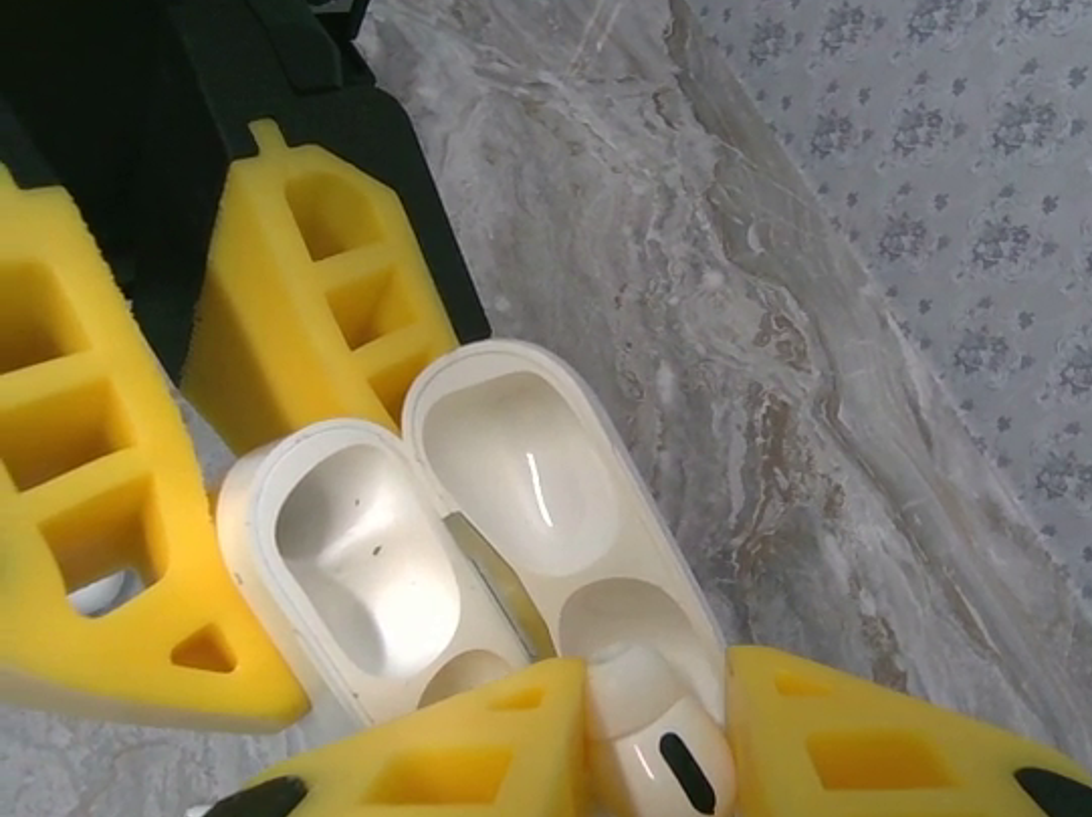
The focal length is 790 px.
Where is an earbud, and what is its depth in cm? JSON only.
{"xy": [661, 767], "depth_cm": 8.1}
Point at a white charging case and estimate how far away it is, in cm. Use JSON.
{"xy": [348, 565], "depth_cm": 8.6}
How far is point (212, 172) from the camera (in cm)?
9.3
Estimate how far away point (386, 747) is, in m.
0.069
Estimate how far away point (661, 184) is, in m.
0.609
